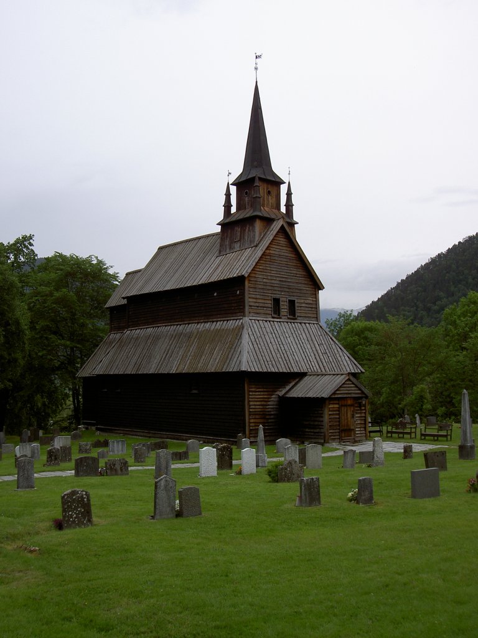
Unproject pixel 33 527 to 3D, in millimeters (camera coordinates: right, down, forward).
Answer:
(-4007, 4067, 12219)

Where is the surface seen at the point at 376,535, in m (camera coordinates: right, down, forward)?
(2.51, 3.94, 11.38)

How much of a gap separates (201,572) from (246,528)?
278 cm

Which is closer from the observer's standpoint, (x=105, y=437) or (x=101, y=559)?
(x=101, y=559)

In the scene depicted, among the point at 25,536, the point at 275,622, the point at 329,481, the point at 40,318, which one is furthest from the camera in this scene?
the point at 40,318

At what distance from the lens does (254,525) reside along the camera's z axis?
41.0 feet

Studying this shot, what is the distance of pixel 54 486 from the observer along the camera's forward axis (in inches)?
681

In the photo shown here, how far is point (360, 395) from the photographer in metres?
30.7

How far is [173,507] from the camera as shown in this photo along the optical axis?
1309cm

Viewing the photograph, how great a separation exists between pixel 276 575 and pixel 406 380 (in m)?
33.2

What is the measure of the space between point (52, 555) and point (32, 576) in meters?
0.95

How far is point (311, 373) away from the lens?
105 feet

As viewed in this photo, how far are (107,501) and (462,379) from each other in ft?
102

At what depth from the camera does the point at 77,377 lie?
42594 millimetres

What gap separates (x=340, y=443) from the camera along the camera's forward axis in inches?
1172

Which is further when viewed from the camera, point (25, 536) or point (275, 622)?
point (25, 536)

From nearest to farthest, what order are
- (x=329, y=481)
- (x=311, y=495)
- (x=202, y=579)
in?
(x=202, y=579) → (x=311, y=495) → (x=329, y=481)

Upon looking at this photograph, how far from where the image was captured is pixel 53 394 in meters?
47.4

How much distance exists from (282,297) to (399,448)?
10.8 metres

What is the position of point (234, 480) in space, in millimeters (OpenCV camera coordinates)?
(-117, 4660, 18047)

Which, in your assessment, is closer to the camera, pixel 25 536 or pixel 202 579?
pixel 202 579

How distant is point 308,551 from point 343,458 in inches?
401

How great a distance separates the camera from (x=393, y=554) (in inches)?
397
